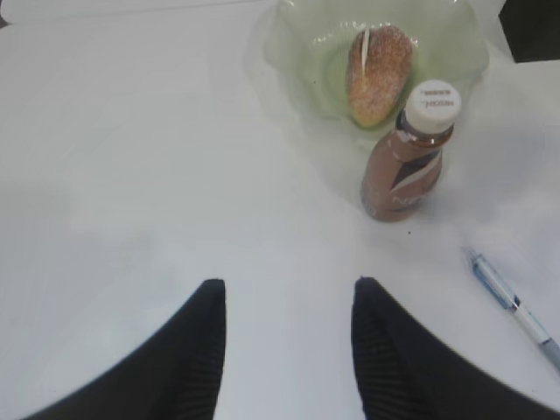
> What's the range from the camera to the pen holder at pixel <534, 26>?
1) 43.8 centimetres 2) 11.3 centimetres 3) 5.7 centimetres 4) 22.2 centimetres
1
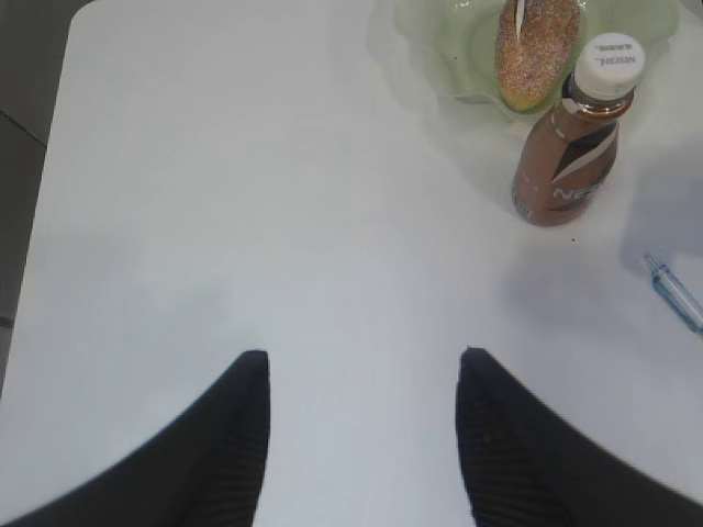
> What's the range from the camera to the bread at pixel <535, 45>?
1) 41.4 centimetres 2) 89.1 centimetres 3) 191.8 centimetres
1
